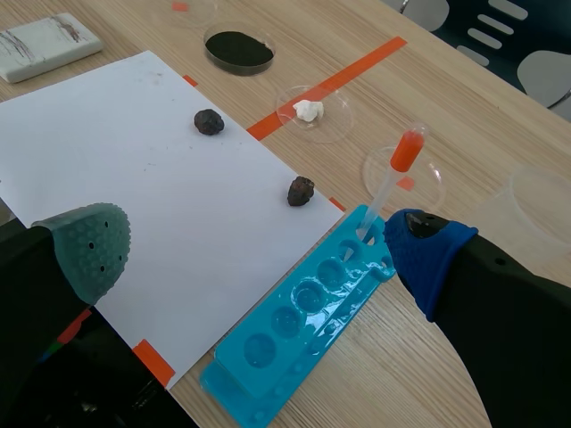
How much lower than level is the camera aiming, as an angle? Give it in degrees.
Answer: 58
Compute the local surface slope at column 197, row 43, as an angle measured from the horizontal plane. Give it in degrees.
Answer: 0
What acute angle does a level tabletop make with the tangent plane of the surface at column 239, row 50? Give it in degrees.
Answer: 2
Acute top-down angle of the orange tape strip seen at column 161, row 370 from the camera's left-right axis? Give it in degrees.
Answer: 42
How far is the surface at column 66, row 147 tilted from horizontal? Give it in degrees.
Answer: 1
